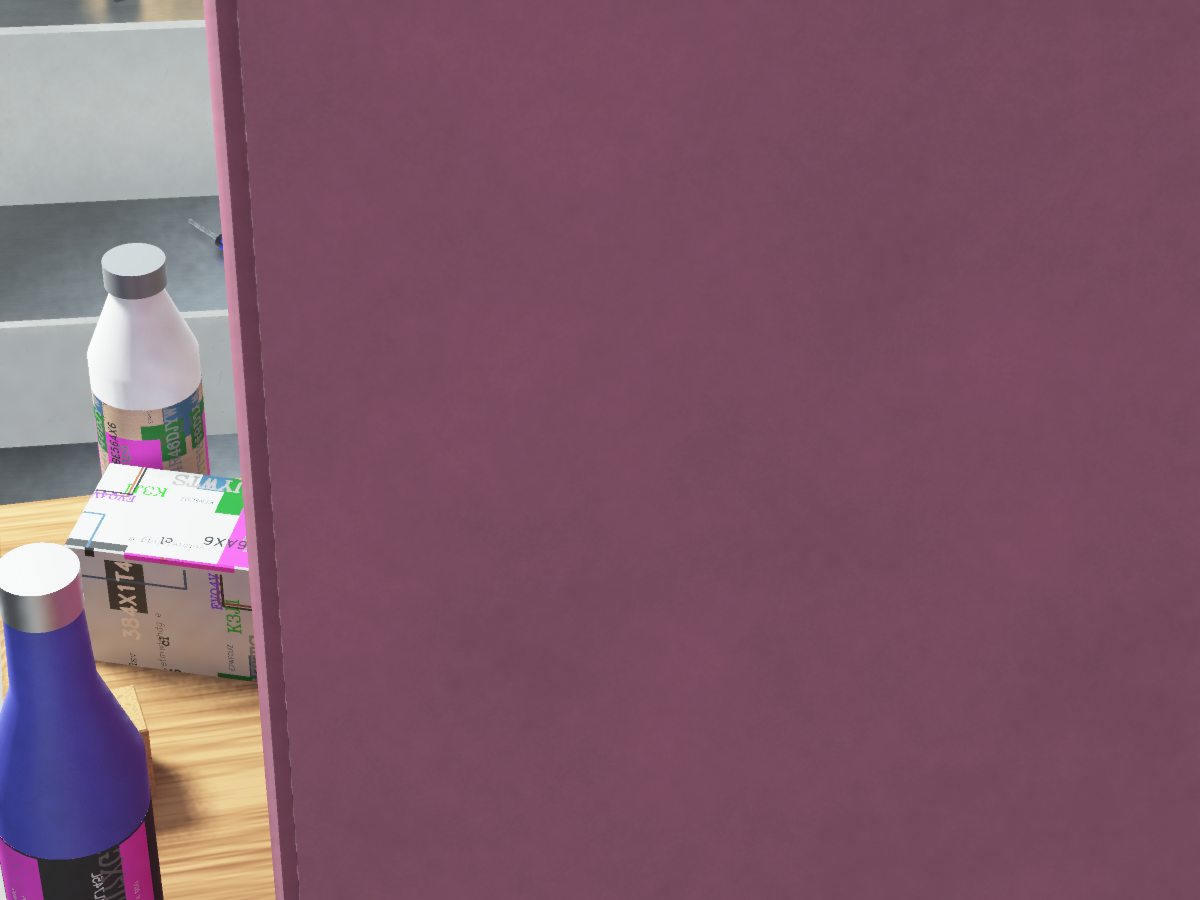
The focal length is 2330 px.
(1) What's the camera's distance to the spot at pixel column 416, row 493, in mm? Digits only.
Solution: 456
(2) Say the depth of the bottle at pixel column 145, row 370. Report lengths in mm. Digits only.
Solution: 1115
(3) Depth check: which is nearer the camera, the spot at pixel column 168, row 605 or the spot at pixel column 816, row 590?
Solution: spot at pixel column 816, row 590
